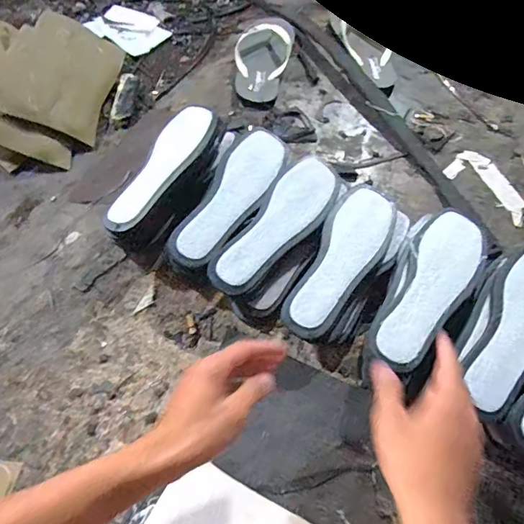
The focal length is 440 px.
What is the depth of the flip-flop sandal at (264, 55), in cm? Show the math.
Edge pixels: (277, 17), (248, 102)
Real size ≈ 17.2 cm
Apparent size = √((277 - 248)² + (102 - 17)²) = 90 px
Depth = focal length × real size / apparent size = 440 × 17.2 / 90 = 84.1 cm
